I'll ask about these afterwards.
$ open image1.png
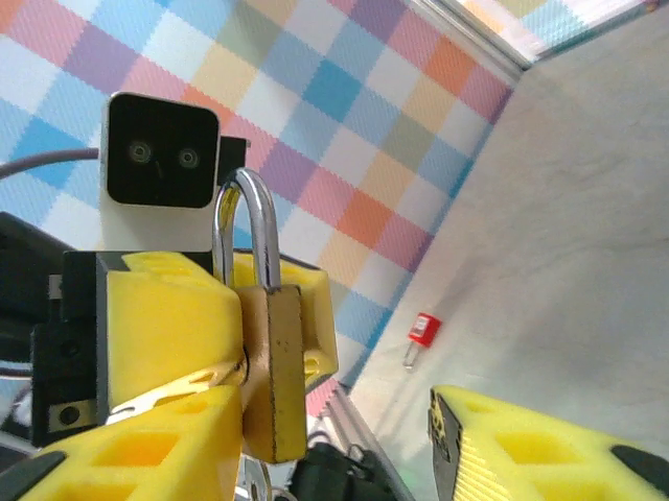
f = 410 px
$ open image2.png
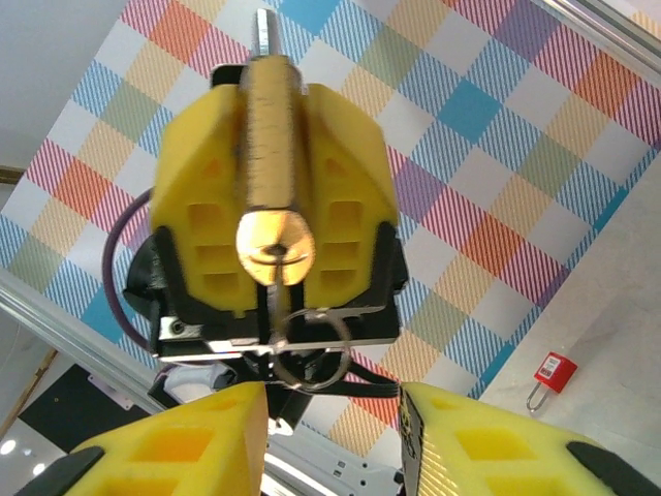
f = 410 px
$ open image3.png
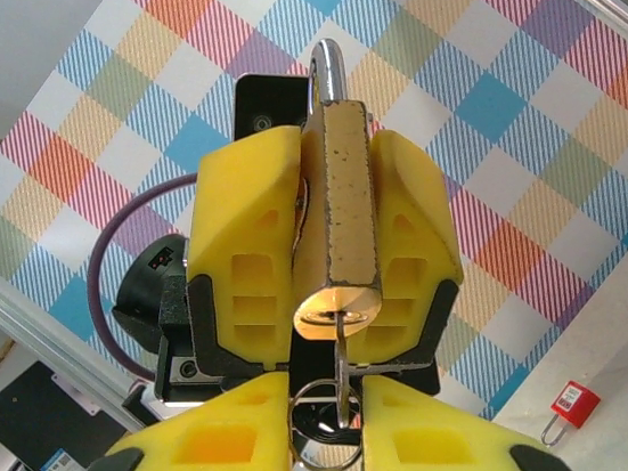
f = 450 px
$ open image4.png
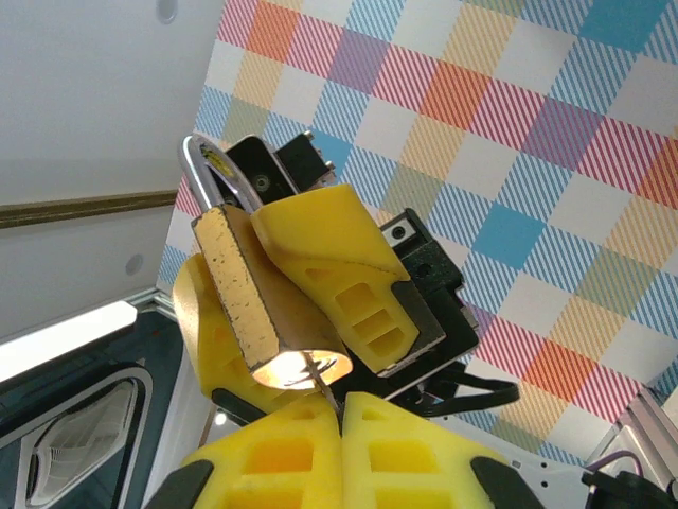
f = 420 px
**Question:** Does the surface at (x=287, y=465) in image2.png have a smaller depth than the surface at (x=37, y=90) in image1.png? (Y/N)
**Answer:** Y

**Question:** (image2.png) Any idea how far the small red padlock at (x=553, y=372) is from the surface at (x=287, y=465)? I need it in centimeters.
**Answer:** approx. 36.9 centimetres

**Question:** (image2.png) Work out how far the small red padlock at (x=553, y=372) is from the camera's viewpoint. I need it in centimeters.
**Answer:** approx. 54.3 centimetres

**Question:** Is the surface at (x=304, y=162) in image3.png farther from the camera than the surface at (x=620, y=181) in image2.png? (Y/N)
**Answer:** N

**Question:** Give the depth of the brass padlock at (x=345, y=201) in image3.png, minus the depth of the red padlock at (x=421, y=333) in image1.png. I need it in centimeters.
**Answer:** -53.3 centimetres

